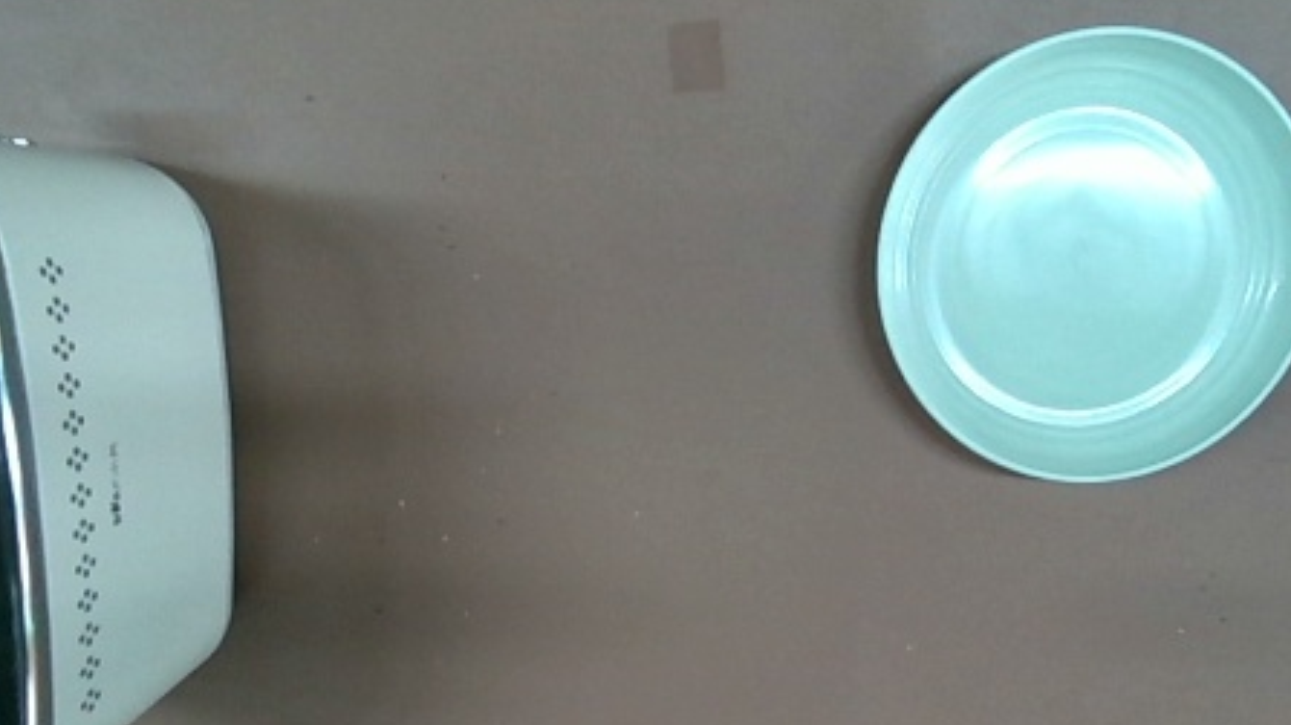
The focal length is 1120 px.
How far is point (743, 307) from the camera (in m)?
0.524
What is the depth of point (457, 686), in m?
0.566
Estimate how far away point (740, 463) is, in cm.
53.9
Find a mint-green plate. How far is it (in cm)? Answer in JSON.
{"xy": [1107, 226], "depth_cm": 50.7}
